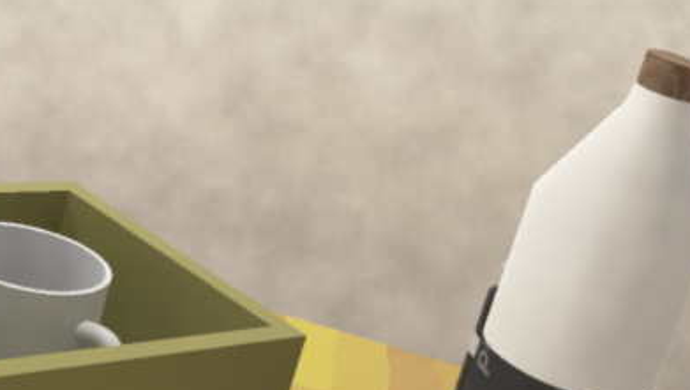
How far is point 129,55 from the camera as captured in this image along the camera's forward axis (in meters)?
1.26

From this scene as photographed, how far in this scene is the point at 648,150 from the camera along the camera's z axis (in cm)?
71.0

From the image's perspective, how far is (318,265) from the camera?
1.30m

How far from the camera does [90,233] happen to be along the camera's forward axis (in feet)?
2.88

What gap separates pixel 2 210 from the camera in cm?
86.1

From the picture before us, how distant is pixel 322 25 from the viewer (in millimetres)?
1246
